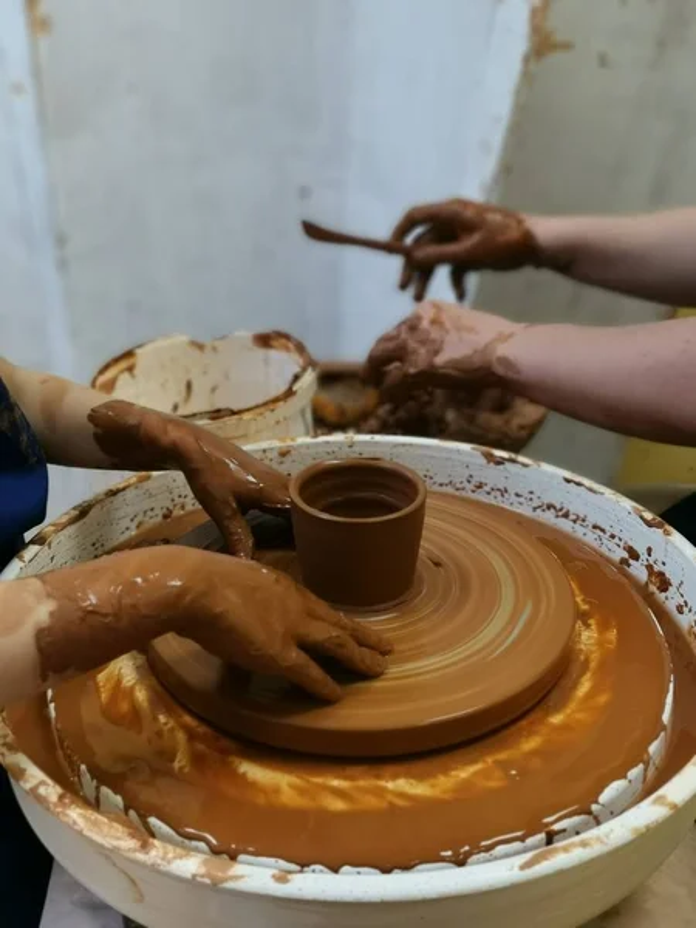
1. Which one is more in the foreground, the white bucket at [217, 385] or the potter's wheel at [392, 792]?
The potter's wheel
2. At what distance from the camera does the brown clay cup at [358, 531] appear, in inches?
36.3 in
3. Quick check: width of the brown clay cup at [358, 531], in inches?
3.4 in
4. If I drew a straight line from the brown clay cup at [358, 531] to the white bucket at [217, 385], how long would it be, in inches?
28.0 in
